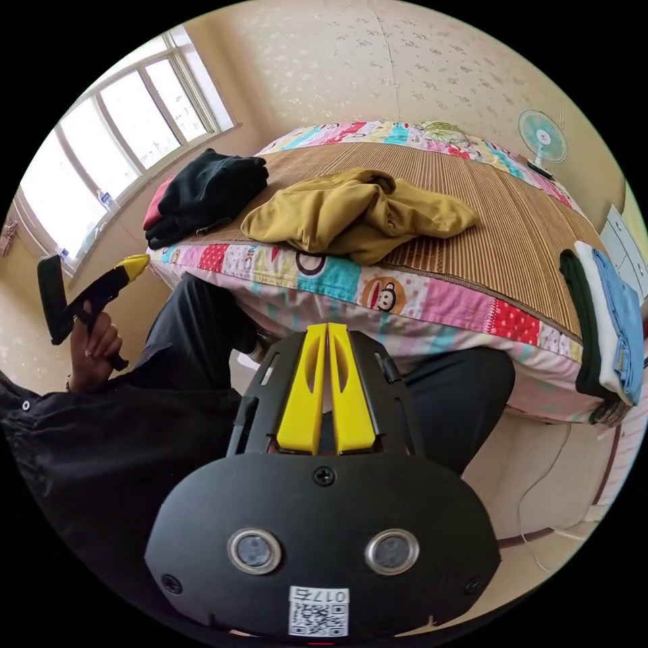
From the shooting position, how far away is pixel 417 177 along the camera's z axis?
1.448ft

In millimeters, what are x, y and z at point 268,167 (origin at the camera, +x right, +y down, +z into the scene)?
(-274, -803, 711)

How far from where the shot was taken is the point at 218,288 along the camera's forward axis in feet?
1.556

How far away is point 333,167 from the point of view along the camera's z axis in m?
0.549

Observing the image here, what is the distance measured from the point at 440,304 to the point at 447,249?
122 millimetres

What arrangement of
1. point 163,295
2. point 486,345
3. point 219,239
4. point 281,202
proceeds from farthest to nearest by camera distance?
point 163,295 > point 219,239 > point 281,202 > point 486,345

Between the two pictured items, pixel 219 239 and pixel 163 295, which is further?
pixel 163 295

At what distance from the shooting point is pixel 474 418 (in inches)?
7.78

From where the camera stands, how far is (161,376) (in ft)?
0.904

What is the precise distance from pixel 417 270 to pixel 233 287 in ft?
1.380

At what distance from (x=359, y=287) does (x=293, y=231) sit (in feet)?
0.482

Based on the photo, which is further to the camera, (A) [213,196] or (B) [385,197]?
(A) [213,196]

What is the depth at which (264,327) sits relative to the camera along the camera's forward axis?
58.1 cm

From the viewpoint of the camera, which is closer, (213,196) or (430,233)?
(430,233)

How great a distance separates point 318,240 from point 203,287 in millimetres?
362

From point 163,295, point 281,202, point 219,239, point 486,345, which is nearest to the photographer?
point 486,345

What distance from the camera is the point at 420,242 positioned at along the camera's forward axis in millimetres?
312

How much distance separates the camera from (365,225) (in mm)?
282

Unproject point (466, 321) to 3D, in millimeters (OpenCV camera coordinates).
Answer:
(228, -13, 252)

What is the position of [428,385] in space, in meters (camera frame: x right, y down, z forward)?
(0.166, 0.087, 0.264)

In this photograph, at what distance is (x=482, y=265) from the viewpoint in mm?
261

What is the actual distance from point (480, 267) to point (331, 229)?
0.904 feet

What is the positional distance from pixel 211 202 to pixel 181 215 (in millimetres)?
141
